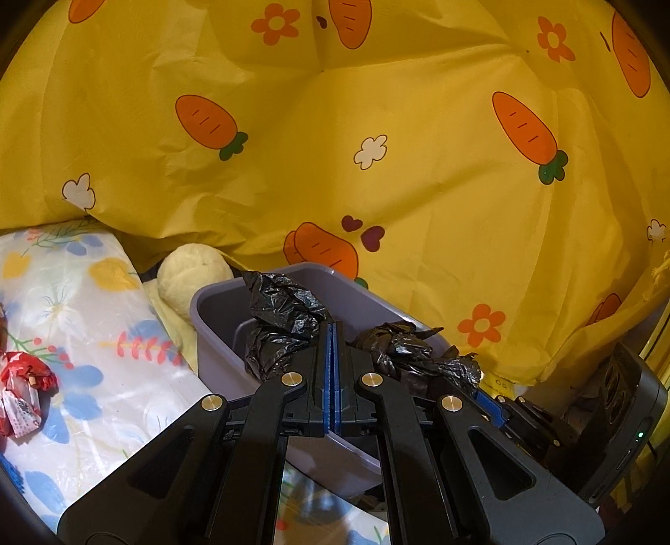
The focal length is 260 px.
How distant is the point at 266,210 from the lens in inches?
20.84

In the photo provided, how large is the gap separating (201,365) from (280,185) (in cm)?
39.8

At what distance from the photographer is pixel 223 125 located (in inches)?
15.01

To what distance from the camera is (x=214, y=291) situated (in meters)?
0.215

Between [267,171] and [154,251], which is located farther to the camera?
[267,171]

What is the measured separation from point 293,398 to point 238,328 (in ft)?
0.721

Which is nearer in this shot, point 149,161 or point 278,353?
point 278,353

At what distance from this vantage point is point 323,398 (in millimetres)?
74

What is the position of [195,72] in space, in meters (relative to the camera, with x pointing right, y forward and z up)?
(-0.224, 0.283, 0.320)

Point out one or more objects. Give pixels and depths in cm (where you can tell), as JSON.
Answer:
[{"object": "floral sheet", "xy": [84, 319]}, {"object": "grey bin", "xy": [218, 336]}, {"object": "black trash bag", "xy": [285, 323], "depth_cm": 13.7}]

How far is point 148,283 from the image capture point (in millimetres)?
360

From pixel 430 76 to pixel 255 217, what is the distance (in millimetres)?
451

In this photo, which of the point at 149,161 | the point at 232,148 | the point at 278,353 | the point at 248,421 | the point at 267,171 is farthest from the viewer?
the point at 267,171

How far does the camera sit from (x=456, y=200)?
361mm

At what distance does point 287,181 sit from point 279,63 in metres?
0.244

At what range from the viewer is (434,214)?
0.385 metres

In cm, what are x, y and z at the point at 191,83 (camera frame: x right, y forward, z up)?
(-23.2, 29.2, 30.4)

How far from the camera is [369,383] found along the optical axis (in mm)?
77
